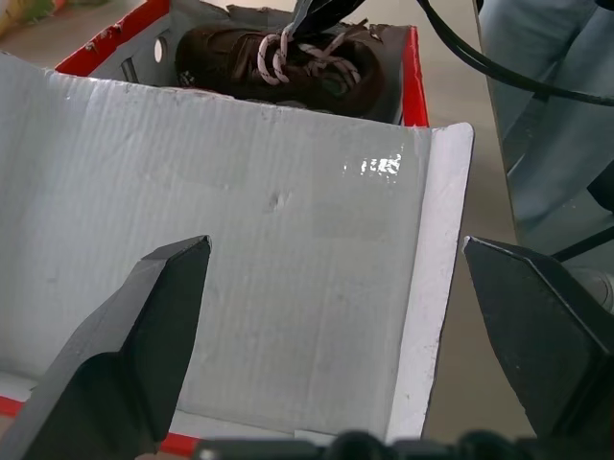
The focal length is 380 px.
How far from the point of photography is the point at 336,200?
0.16m

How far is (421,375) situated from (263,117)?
0.12 metres

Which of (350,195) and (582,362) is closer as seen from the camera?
(582,362)

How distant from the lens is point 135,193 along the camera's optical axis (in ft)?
0.53

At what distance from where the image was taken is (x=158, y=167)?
0.16 metres

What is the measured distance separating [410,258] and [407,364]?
0.04 metres

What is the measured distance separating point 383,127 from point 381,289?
7.3cm

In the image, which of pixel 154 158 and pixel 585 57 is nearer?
pixel 154 158

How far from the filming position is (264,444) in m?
0.05

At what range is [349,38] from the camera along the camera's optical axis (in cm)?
23.7

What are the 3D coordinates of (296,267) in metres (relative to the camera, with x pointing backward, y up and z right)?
(-0.157, -0.015, -0.004)

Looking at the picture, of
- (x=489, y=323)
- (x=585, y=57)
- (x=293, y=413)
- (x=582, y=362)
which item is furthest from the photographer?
(x=585, y=57)

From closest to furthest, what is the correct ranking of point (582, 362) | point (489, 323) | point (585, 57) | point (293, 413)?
point (582, 362), point (489, 323), point (293, 413), point (585, 57)

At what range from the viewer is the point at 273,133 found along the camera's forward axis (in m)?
0.17

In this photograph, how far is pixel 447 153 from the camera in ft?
0.53

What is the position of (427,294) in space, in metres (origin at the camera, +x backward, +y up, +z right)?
(-0.148, -0.025, 0.047)

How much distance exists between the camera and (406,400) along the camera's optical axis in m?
0.14

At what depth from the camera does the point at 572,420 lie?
0.211 feet

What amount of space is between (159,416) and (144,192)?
114mm

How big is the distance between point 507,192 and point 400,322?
183 millimetres

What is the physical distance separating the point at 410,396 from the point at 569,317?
89 millimetres

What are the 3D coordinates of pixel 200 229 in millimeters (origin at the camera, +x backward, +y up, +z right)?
(-160, 1, -45)

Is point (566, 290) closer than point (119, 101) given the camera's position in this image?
Yes
